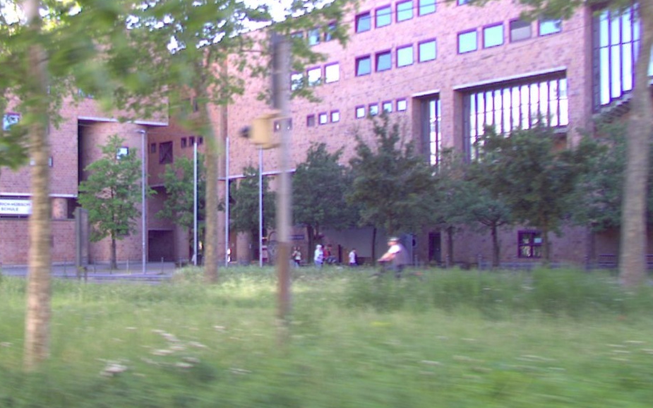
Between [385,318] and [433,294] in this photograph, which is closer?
[385,318]

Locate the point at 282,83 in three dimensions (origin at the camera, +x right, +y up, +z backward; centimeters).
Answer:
(-49, 125, -765)

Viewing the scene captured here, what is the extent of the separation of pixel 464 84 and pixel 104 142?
2983cm

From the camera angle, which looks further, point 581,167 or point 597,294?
point 581,167

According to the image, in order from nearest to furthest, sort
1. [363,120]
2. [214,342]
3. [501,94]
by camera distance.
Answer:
[214,342] → [501,94] → [363,120]

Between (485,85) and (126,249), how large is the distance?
3142 cm

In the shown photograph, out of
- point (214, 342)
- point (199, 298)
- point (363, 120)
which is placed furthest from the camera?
point (363, 120)

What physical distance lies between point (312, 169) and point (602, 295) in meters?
40.0

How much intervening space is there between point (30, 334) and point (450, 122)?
153ft

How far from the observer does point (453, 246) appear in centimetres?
4635

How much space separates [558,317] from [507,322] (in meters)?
1.13

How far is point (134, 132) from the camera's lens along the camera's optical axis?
6117 centimetres

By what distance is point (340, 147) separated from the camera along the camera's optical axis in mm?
57792

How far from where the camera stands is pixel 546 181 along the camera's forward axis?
27.1 m

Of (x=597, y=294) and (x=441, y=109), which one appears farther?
(x=441, y=109)

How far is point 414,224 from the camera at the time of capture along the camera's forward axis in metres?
40.3

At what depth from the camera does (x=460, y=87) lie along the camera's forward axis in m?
52.0

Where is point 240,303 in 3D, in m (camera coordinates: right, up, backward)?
(-1.91, -2.14, -15.57)

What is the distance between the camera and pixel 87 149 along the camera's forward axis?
60409 mm

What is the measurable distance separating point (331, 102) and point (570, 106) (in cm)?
1825

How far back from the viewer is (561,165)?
25636mm

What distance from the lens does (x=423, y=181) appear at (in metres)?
30.0

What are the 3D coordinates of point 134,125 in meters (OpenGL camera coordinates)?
(-17.00, 6.88, -61.17)
